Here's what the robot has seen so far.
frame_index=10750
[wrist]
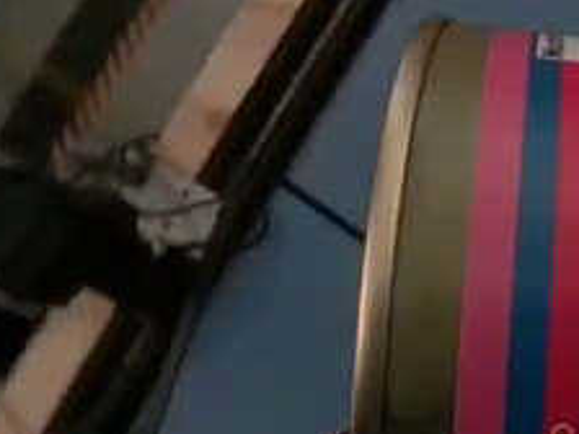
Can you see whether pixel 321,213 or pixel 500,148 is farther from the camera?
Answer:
Pixel 321,213.
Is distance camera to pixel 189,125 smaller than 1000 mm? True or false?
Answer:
True.
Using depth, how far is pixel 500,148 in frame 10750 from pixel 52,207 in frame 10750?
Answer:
539 mm.
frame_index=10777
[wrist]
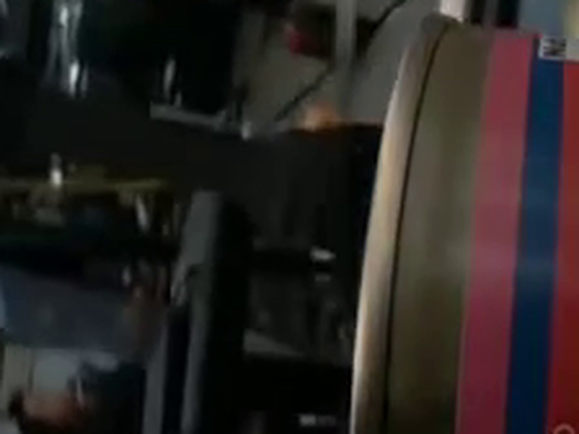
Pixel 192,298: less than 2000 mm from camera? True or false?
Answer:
True.
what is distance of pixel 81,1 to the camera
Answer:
4711 mm.
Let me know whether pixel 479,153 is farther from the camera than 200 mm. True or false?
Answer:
False.
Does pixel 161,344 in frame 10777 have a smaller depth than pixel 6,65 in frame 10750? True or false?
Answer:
True.
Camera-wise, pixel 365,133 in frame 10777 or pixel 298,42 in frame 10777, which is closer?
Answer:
Pixel 365,133 in frame 10777.
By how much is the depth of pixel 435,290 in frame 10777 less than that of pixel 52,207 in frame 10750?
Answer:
517 mm.
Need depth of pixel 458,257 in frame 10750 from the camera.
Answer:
73 mm.
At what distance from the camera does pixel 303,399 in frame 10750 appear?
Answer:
572 mm.
